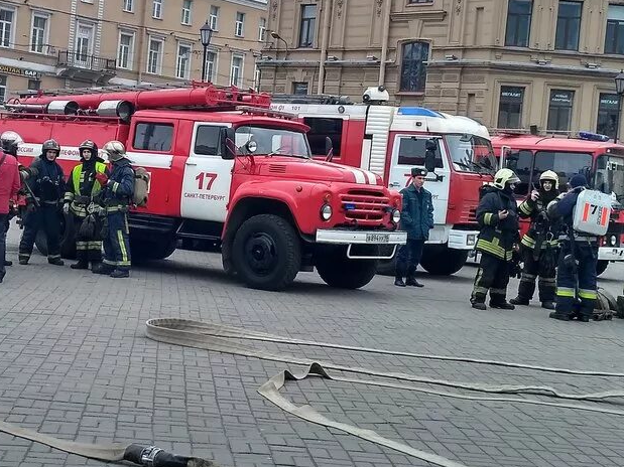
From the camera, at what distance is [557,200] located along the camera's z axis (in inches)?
585

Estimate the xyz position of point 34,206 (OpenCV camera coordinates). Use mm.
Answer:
(-4215, -395, 16035)

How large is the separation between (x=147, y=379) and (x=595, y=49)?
3633 cm

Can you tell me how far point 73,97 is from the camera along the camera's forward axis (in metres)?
18.8

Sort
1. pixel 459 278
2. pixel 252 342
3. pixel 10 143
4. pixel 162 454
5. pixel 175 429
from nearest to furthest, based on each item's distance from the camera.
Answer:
pixel 162 454
pixel 175 429
pixel 252 342
pixel 10 143
pixel 459 278

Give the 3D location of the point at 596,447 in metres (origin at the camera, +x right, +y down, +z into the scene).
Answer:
(1.77, 1.34, 7.15)

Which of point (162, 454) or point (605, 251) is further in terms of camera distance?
point (605, 251)

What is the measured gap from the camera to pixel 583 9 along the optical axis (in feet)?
135

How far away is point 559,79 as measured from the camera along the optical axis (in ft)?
135

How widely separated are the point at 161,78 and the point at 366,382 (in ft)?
199

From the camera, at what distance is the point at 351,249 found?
574 inches

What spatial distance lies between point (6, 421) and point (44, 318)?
4.19 m

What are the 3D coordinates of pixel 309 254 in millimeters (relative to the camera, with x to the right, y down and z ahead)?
(-38, 284, 15132)

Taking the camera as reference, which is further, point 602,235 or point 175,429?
point 602,235

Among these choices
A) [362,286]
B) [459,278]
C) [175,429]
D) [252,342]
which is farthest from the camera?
[459,278]

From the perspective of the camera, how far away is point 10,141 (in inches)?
539

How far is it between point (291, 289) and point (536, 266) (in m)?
3.64

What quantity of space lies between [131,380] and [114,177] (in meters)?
7.56

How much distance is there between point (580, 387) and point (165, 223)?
833 centimetres

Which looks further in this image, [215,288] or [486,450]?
[215,288]

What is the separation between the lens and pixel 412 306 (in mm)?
14656

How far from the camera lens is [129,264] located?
15415 millimetres

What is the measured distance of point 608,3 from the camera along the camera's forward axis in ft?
135
